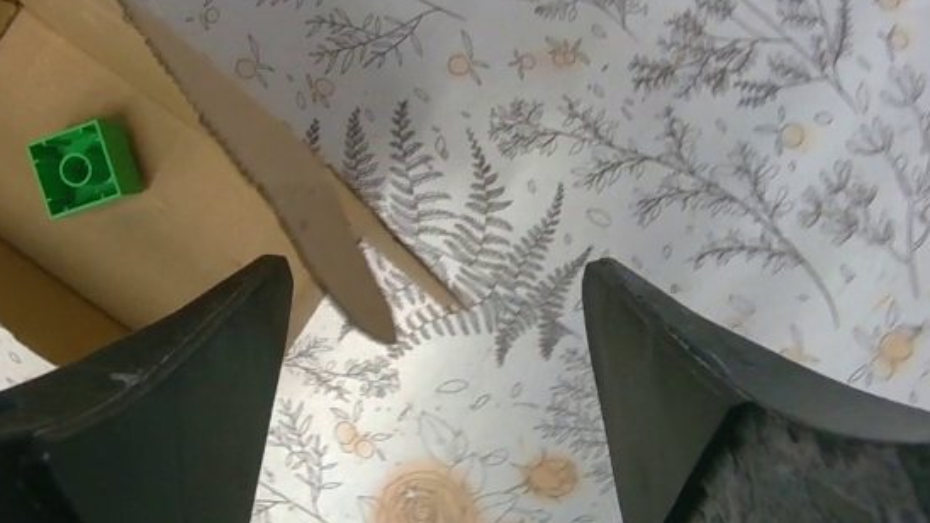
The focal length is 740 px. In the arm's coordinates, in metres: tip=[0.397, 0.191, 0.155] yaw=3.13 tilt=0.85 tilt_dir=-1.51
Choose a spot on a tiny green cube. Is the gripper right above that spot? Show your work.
Tiny green cube: pixel (85, 167)
Where the gripper would land: (469, 214)
Gap right in the image ≈ -0.159 m
Gap up in the image ≈ 0.020 m
Image right, in the arm's axes = (cos(yaw), sin(yaw)) = (cos(3.13), sin(3.13)) = (-1.000, 0.012)
Image up, in the arm's axes = (-sin(yaw), cos(yaw)) = (-0.012, -1.000)
Move = gap right × image right + gap up × image up = -0.159 × (-1.000, 0.012) + 0.020 × (-0.012, -1.000) = (0.159, -0.022) m
Target = tip + move = (0.397, 0.191) + (0.159, -0.022) = (0.556, 0.169) m
Distance to move = √(0.159² + (-0.022)²) = 0.161 m
Lined up (within 0.02 m)? 0.161 ≥ 0.02, so no
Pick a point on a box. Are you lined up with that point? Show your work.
Box: pixel (21, 56)
Where the gripper would land: (469, 214)
Gap right in the image ≈ -0.191 m
Gap up in the image ≈ 0.068 m
Image right, in the arm's axes = (cos(yaw), sin(yaw)) = (cos(3.13), sin(3.13)) = (-1.000, 0.012)
Image up, in the arm's axes = (-sin(yaw), cos(yaw)) = (-0.012, -1.000)
Move = gap right × image right + gap up × image up = -0.191 × (-1.000, 0.012) + 0.068 × (-0.012, -1.000) = (0.190, -0.070) m
Target = tip + move = (0.397, 0.191) + (0.190, -0.070) = (0.587, 0.121) m
Distance to move = √(0.190² + (-0.070)²) = 0.202 m
Lined up (within 0.02 m)? 0.202 ≥ 0.02, so no
